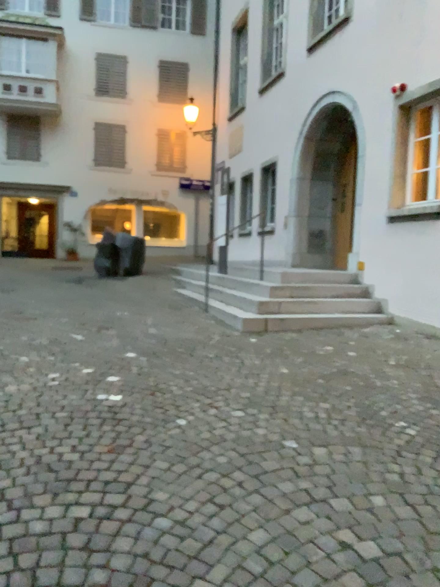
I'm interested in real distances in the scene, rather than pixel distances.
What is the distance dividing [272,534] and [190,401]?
5.10 feet

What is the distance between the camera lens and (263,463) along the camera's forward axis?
2.71 metres

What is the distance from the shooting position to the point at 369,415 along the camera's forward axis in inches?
134

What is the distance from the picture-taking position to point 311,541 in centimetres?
208

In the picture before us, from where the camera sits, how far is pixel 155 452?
2814 mm

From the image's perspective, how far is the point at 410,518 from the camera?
88.5 inches

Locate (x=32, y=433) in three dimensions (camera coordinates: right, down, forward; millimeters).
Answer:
(-1140, 891, 3006)

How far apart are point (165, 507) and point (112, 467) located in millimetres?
458

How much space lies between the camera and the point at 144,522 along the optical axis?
218 cm

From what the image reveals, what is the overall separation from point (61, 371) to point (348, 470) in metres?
2.53

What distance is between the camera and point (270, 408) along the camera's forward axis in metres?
3.49

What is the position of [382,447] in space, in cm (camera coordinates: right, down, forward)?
(97, 95, 293)

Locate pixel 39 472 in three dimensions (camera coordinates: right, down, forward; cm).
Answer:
(-94, 96, 256)

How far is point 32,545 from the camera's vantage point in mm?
2000

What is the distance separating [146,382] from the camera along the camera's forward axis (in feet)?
12.9

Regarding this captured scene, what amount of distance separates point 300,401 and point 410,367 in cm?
141
